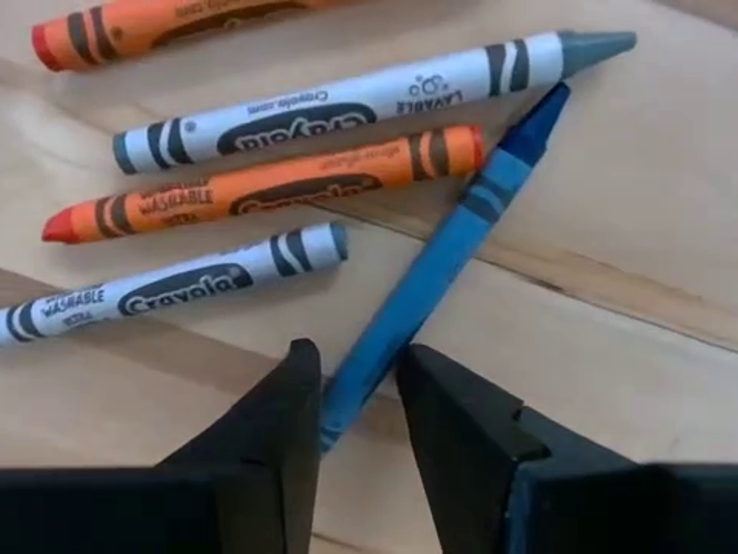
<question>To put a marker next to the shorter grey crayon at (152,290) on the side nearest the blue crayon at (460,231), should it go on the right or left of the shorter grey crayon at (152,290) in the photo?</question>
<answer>right</answer>
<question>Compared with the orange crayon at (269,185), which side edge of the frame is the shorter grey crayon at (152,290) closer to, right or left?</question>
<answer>left</answer>
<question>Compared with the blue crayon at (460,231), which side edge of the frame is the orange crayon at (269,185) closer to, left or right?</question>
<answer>left</answer>
